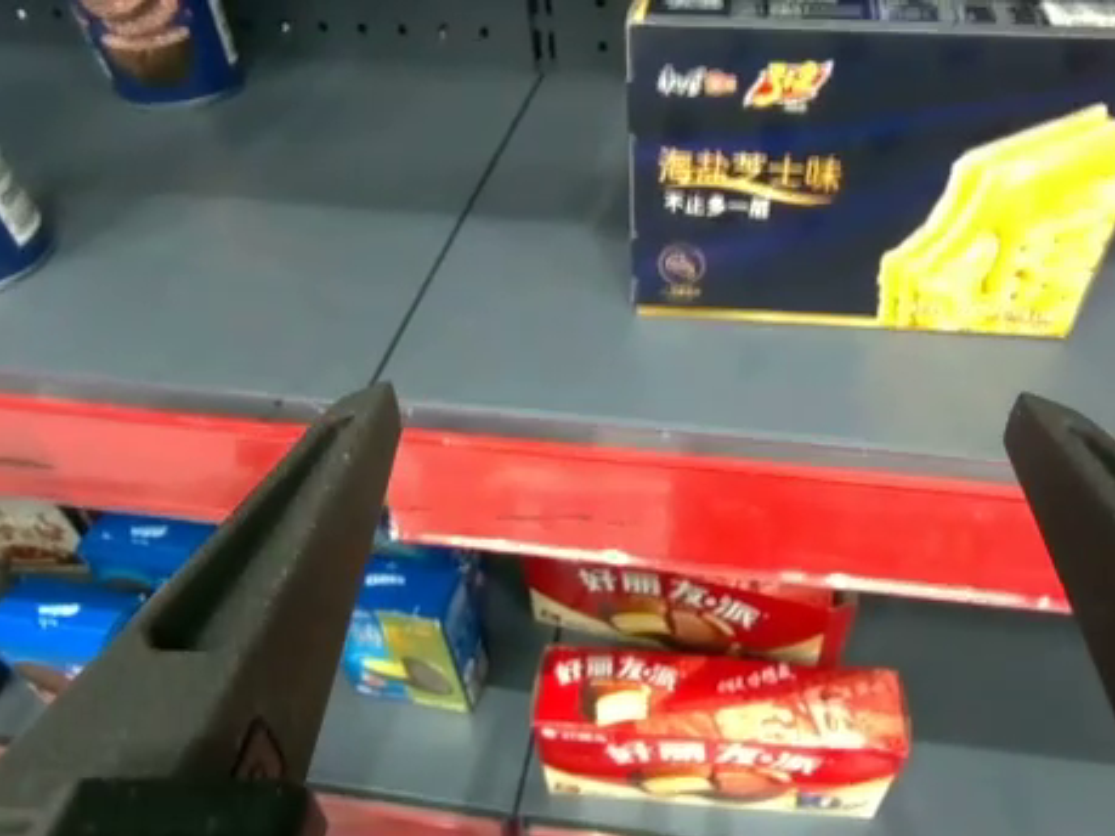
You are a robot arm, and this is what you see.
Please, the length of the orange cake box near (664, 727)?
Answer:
22.6 cm
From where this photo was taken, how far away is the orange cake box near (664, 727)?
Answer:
48.4 cm
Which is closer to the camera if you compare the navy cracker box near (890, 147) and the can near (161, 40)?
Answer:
the navy cracker box
